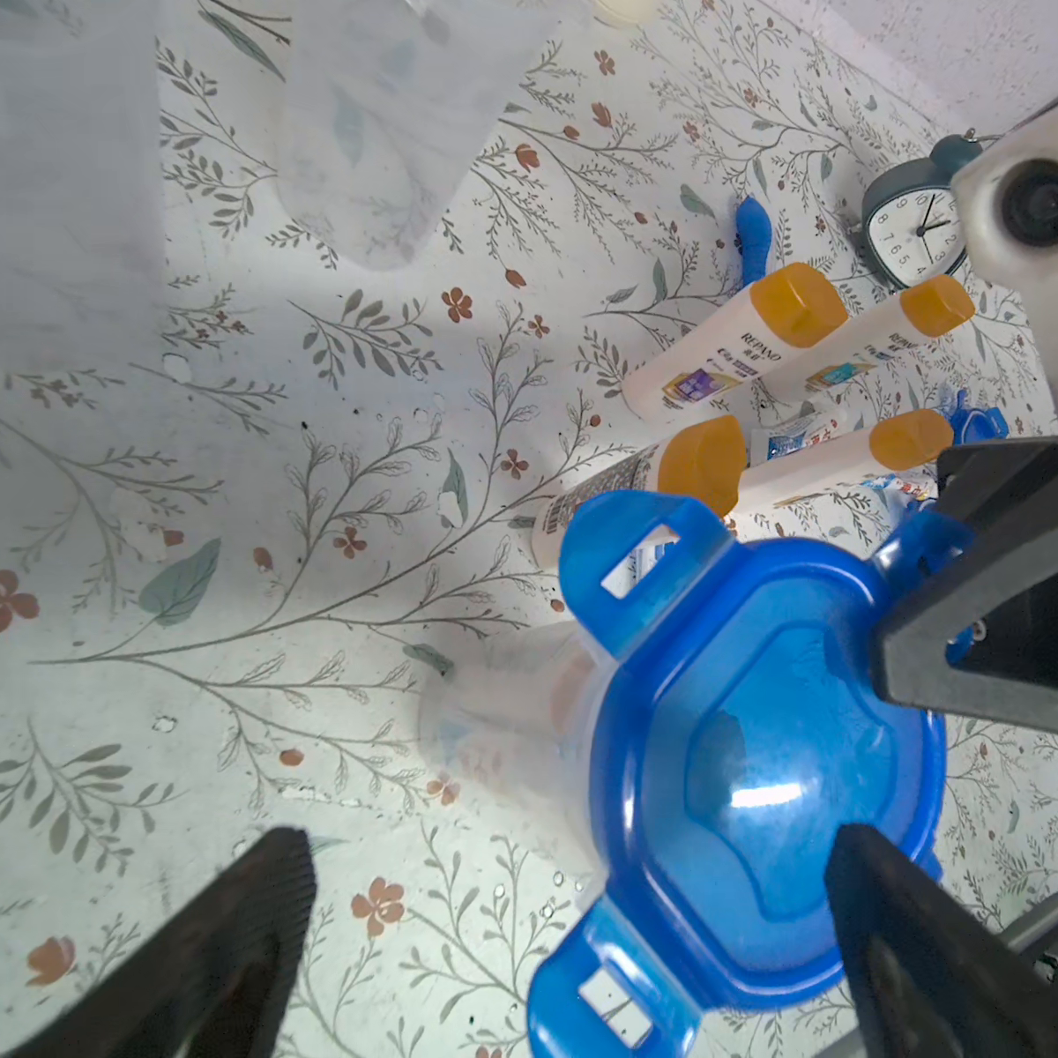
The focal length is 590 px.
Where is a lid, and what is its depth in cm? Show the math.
Position in the image: (794, 299)
Edge pixels: (775, 272), (823, 337)
Span in the image = sqrt((823 - 775)^2 + (337 - 272)^2) = 81 px
Physical span: about 3.4 cm
Distance from the camera = focal length * physical span / span in the image = 590 * 3.4 / 81 = 24.8 cm
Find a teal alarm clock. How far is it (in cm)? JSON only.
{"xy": [912, 226], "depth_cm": 47.2}
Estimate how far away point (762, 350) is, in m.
0.27
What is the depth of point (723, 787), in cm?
10.6
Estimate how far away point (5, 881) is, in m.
0.18
